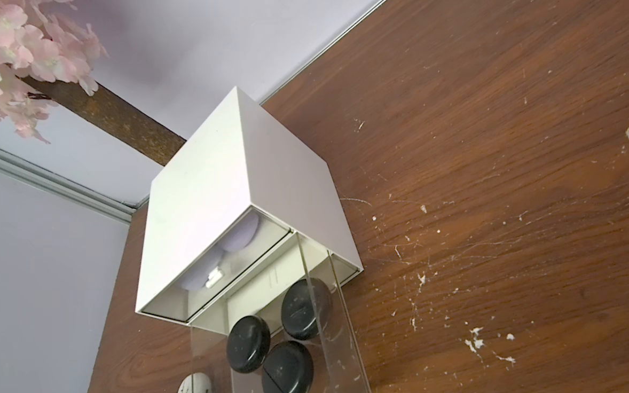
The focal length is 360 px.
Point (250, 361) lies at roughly 31.2 cm from the camera.
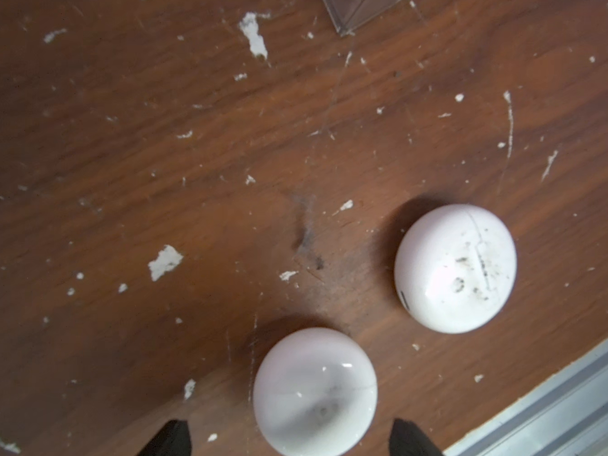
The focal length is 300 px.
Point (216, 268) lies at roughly 11.5 cm from the camera.
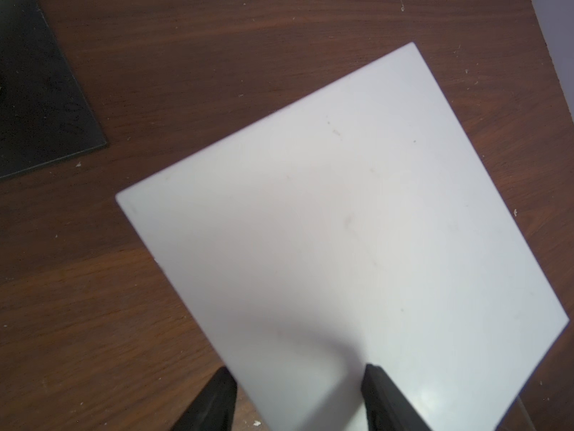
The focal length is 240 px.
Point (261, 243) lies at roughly 8.6 cm from the camera.
